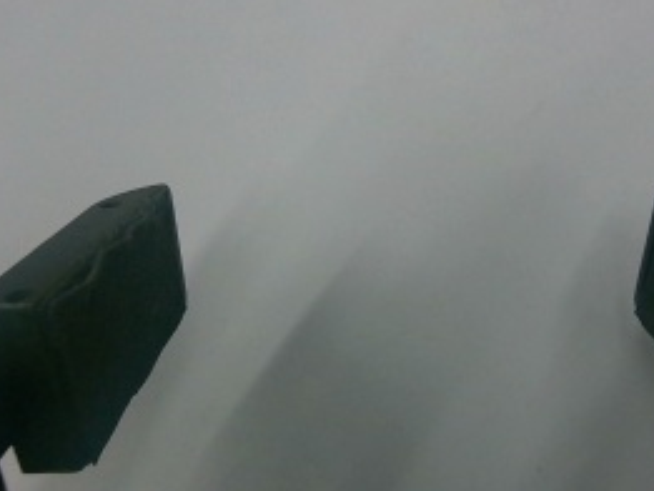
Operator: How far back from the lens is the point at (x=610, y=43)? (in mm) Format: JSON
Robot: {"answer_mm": 129}
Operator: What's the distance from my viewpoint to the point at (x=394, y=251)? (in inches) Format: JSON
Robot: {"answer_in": 4.7}
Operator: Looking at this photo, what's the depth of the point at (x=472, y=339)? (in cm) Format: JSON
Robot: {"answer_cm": 10.7}
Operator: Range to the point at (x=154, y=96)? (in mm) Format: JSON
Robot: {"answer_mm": 161}
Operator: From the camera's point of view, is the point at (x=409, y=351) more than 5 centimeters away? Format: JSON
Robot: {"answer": true}
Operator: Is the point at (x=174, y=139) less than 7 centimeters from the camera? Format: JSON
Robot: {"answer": false}
